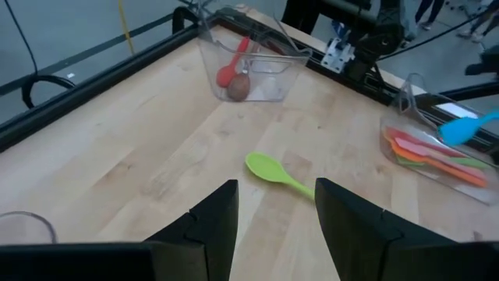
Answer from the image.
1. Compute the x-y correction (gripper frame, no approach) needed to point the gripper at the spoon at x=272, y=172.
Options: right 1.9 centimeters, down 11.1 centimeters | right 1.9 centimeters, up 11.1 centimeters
right 1.9 centimeters, down 11.1 centimeters
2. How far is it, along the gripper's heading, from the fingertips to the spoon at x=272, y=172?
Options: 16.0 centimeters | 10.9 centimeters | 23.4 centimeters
23.4 centimeters
